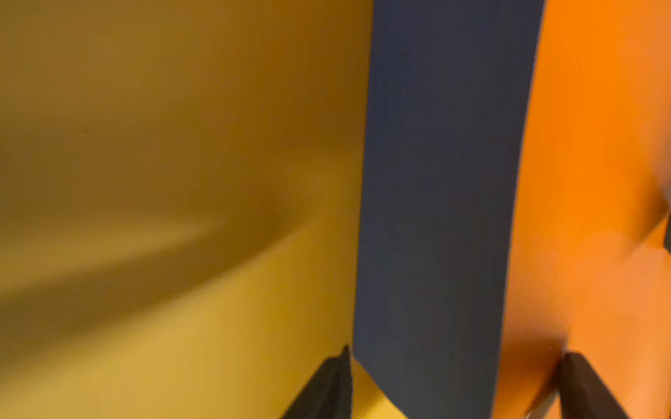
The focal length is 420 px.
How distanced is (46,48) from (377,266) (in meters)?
0.09

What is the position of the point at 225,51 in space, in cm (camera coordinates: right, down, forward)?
(-2.5, -3.6, 10.5)

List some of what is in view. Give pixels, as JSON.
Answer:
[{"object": "gift box", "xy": [429, 197]}]

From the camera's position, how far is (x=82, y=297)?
112 mm

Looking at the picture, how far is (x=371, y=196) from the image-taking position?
5.30 inches

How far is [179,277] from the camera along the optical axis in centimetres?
12.2

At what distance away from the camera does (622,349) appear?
0.12 m

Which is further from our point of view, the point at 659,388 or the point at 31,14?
the point at 659,388

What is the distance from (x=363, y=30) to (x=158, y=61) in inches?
2.08

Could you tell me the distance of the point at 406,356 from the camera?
0.13m

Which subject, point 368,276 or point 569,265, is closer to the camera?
point 569,265

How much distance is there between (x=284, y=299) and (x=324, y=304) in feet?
0.05

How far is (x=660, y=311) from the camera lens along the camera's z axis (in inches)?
5.35

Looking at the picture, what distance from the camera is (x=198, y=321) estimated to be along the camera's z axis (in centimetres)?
12.9

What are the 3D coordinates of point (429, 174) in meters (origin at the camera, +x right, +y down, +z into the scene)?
(0.025, -0.008, 0.107)

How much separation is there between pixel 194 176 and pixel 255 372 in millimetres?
62

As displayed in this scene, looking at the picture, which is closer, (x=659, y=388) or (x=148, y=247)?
(x=148, y=247)

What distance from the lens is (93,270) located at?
0.11 meters
